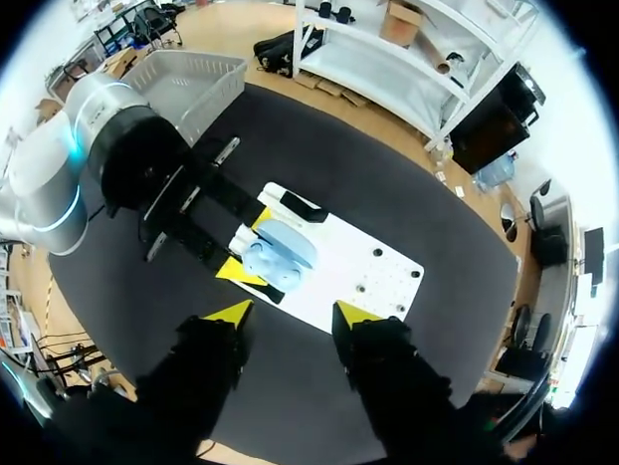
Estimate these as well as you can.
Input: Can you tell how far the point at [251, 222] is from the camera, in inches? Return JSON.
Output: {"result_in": 5.9}
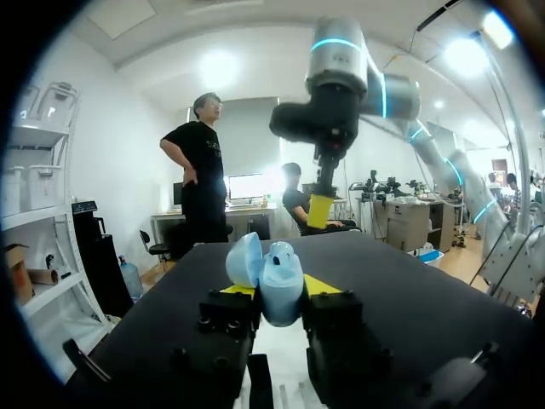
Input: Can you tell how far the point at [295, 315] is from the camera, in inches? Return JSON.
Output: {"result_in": 3.5}
